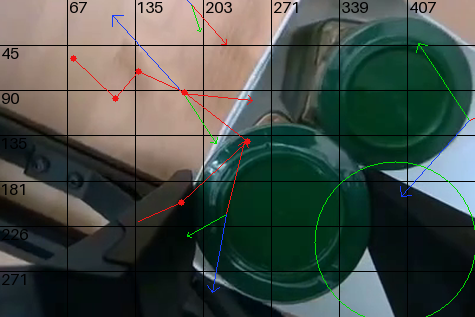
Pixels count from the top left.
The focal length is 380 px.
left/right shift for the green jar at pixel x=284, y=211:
right: 1 mm
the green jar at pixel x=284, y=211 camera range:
89 mm
